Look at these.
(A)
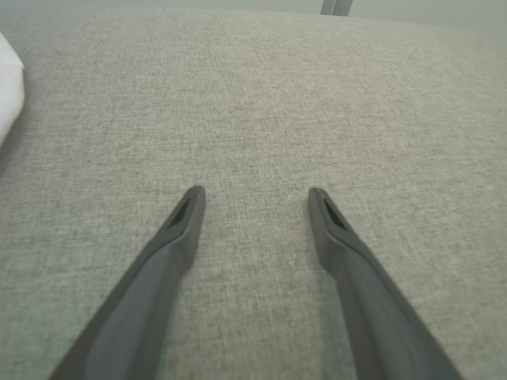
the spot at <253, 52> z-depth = 17.9 cm.
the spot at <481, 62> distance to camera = 21.9 cm.
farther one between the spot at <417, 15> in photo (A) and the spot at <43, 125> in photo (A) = The spot at <417, 15> in photo (A).
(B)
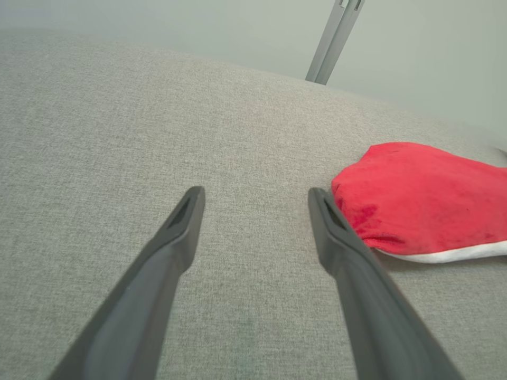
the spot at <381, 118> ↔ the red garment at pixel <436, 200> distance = 23.1 cm.
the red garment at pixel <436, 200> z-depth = 20.1 cm.
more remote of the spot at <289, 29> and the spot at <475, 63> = The spot at <475, 63>.
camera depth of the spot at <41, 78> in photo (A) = 13.7 cm.
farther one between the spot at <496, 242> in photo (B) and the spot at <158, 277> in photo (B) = The spot at <496, 242> in photo (B).
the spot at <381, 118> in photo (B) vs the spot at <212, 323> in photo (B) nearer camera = The spot at <212, 323> in photo (B).
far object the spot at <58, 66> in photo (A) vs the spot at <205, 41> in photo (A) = The spot at <205, 41> in photo (A).
